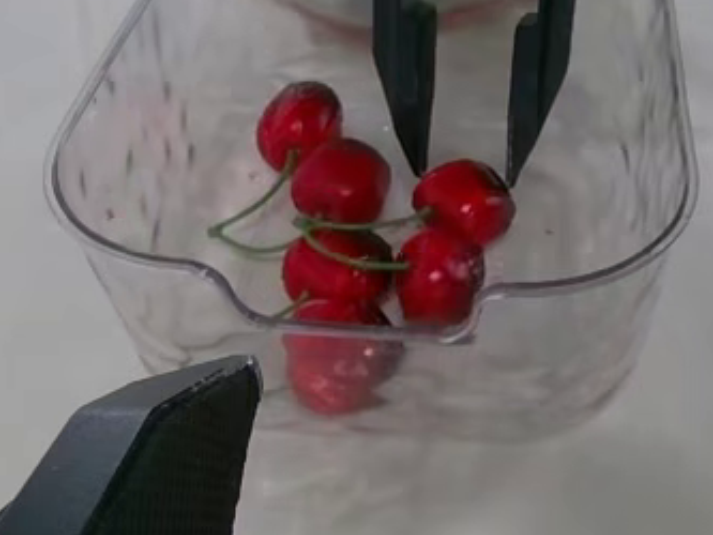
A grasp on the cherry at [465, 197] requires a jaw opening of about 3.1cm.
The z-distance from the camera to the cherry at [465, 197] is 26.0cm.
